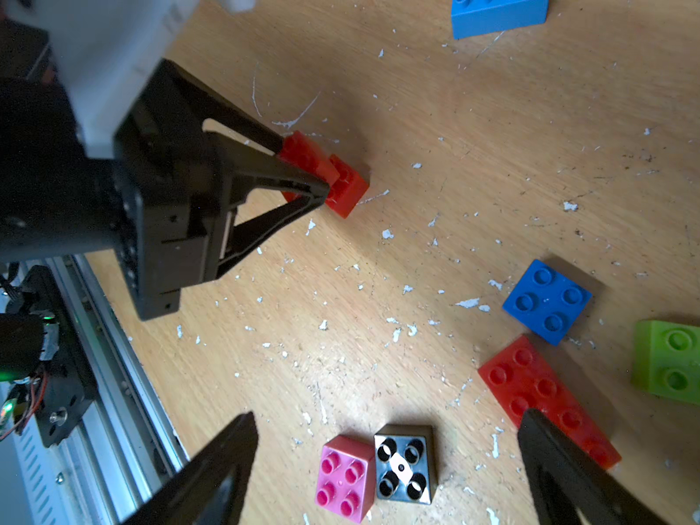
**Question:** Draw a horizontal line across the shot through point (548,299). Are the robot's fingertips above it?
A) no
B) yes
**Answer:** A

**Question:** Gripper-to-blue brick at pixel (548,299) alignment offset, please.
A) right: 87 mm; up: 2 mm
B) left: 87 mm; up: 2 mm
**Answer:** A

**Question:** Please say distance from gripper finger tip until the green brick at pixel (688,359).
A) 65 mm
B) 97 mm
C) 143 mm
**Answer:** C

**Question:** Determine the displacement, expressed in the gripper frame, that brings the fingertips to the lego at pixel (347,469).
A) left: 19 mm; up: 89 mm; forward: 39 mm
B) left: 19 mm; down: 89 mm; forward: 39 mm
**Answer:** B

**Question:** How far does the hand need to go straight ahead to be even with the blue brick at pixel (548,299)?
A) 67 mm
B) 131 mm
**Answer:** A

